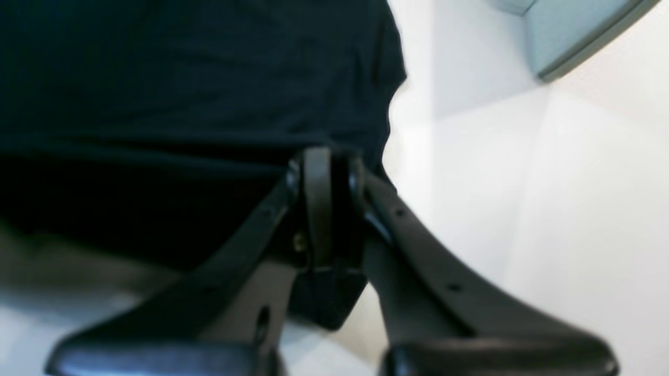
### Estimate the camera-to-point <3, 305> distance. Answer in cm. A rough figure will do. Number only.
18

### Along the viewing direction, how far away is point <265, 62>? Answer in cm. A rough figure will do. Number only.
25

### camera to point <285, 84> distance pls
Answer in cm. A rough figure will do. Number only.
25

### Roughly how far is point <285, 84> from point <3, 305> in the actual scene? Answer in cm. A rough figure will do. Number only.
25

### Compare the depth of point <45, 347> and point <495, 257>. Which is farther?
point <495, 257>

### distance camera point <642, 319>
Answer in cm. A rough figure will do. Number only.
28

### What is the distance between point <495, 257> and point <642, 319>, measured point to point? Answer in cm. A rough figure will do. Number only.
17

